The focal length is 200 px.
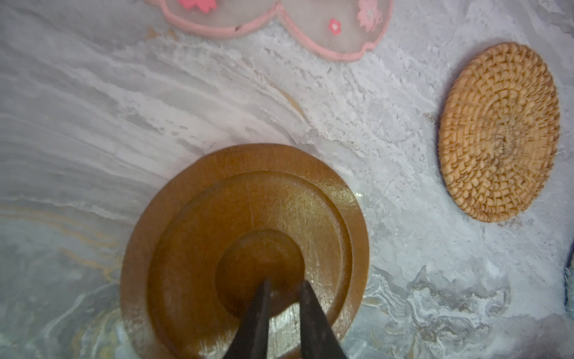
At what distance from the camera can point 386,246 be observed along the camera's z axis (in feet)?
0.393

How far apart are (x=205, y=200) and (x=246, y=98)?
0.148 ft

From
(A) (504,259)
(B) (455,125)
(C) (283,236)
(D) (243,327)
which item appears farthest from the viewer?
(A) (504,259)

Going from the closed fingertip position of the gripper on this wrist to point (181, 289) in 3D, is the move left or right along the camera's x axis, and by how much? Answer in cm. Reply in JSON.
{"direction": "left", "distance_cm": 4.4}

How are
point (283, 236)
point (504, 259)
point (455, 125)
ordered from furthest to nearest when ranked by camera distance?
point (504, 259), point (455, 125), point (283, 236)

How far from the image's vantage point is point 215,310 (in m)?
0.090

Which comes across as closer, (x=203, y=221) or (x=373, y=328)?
(x=203, y=221)

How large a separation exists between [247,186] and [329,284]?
63 mm

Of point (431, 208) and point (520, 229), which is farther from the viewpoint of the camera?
point (520, 229)

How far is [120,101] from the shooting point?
7.8cm

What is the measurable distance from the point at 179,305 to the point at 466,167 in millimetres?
170

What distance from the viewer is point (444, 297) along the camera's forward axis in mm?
137

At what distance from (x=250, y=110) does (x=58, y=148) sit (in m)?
0.073

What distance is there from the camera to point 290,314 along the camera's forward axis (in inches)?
3.87

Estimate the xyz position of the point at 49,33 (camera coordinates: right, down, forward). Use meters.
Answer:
(-0.083, -0.047, 0.071)

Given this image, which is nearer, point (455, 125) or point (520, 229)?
point (455, 125)

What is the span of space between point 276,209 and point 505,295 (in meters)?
0.199

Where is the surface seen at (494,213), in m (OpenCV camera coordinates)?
(0.141, 0.023, 0.135)

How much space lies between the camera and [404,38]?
110 mm

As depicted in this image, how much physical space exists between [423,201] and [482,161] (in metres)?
0.046

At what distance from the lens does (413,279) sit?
0.128 meters

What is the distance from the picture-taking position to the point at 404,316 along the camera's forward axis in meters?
0.129

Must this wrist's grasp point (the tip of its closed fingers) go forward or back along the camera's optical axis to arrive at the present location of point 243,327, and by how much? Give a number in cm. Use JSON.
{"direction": "back", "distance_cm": 2.9}

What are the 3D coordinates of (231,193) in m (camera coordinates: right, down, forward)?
(-0.023, 0.007, 0.086)

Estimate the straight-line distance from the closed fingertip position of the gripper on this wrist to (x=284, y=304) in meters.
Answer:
0.008

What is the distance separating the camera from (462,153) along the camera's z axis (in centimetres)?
12.2

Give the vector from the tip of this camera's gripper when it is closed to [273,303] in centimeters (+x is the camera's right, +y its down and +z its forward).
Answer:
(-0.5, 0.7, 0.2)
